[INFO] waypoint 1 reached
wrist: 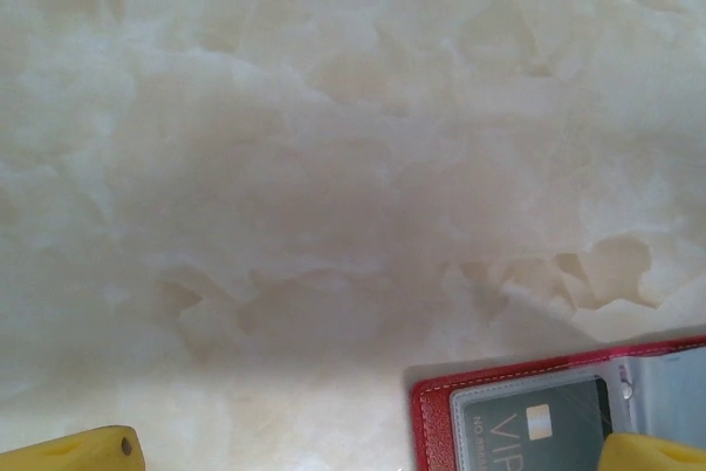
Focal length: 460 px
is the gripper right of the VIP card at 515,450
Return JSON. {"estimate": false}
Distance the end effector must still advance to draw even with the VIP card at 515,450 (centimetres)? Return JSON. {"estimate_cm": 4.9}
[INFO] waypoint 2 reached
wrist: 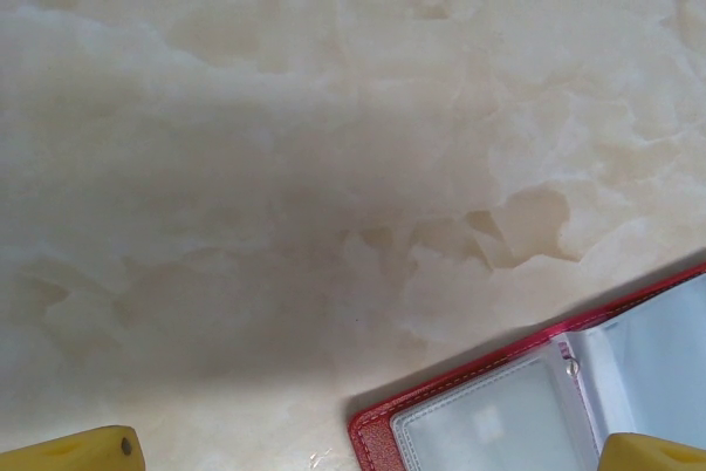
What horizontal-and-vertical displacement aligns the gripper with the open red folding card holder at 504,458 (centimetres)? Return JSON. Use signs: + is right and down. {"right_cm": 4.5, "down_cm": 4.7}
